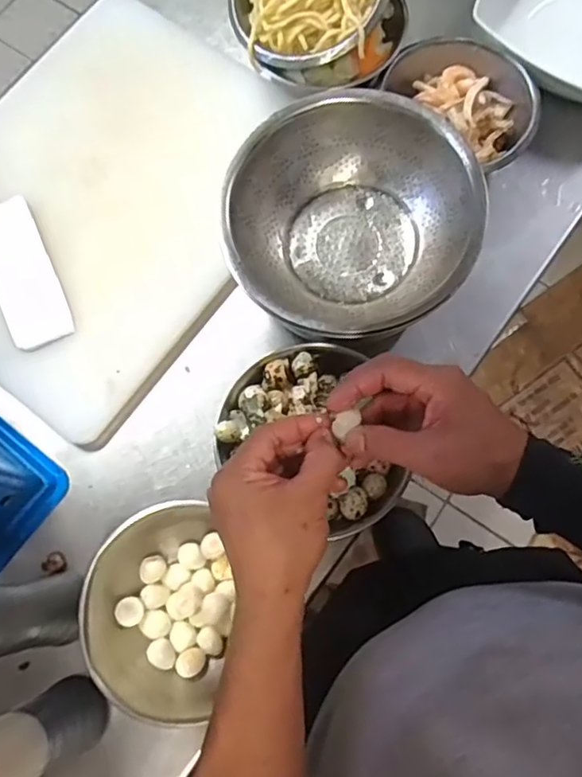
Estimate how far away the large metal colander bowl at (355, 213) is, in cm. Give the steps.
Opposite edges: (221, 213), (487, 213)
Physical size ≈ 25.1 cm
Size in pixels = 487 − 221 = 266 px
Focal length ≈ 610 px
Depth = focal length × physical size ÷ size in pixels = 610 × 25.1 ÷ 266 = 57.6 cm
